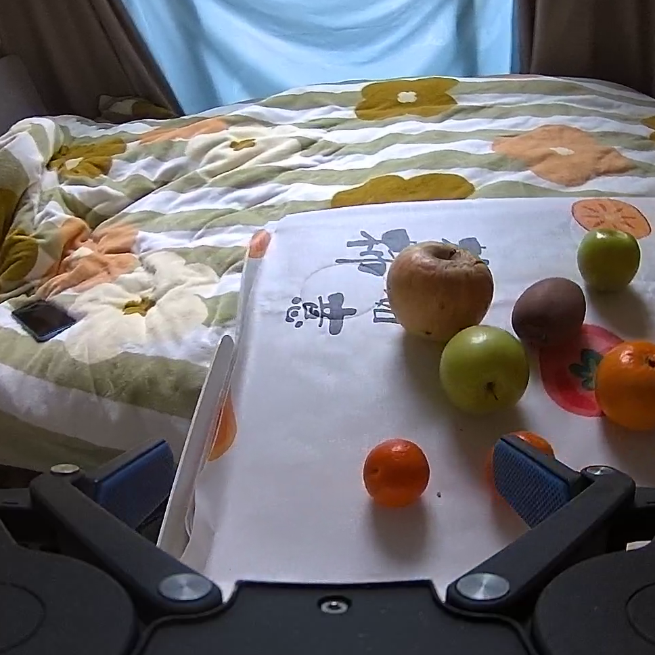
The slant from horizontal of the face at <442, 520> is 0°.
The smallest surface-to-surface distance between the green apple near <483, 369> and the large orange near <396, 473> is 0.041 metres.
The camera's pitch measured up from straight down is 47°.
